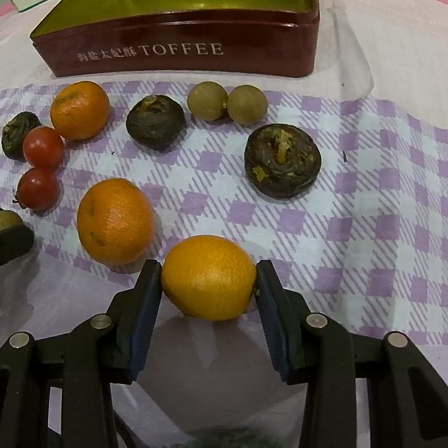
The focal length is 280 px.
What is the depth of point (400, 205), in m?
0.115
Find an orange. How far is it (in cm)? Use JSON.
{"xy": [207, 275], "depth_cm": 10.0}
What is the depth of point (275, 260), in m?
0.130
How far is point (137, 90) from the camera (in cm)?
19.1
